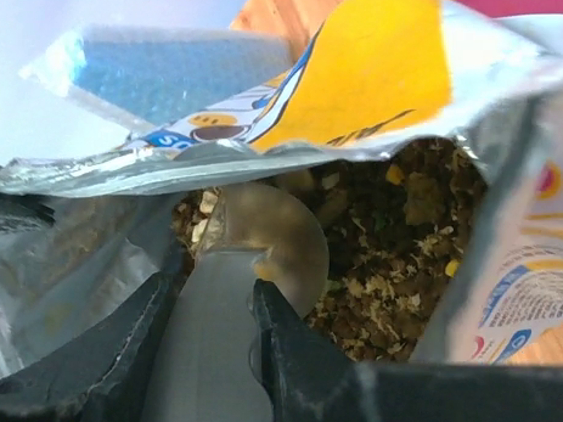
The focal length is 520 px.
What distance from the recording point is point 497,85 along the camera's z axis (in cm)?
9.9

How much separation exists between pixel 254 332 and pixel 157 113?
33.8cm

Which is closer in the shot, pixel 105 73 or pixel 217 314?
pixel 217 314

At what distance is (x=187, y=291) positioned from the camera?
133mm

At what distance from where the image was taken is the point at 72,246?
0.176m

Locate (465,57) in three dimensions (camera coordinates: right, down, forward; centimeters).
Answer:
(3.6, -3.0, 10.8)

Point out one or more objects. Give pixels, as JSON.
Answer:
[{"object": "brown pet food", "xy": [387, 249]}, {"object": "clear scoop", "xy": [277, 237]}]

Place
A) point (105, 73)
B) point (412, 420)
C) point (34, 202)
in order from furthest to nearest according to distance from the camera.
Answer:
point (105, 73), point (34, 202), point (412, 420)

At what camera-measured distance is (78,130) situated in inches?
27.30

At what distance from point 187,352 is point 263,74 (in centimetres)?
38.0

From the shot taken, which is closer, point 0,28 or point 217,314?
point 217,314

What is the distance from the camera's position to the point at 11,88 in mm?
598

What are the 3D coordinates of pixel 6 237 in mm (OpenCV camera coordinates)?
(-91, 9, 164)

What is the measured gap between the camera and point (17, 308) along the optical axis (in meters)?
0.175

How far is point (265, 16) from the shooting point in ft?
1.780

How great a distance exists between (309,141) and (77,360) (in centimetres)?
6.4

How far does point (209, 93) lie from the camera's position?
42.3 centimetres

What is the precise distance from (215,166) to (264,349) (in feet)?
0.138
